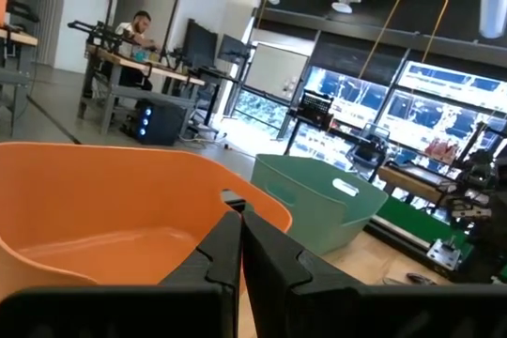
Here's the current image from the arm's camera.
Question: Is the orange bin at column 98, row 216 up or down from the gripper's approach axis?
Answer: down

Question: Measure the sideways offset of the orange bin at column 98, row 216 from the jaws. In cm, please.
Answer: 14.6 cm to the left

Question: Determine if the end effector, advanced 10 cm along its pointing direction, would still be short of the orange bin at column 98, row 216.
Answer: yep

